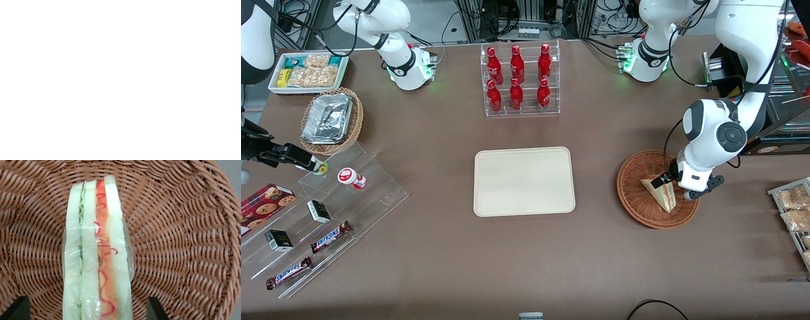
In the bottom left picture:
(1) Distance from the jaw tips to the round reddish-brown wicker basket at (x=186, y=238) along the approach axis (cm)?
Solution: Around 8.0 cm to go.
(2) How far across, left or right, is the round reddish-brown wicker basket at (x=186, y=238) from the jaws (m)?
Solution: Looks like 0.109 m to the right.
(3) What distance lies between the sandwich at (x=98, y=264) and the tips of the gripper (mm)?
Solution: About 35 mm.
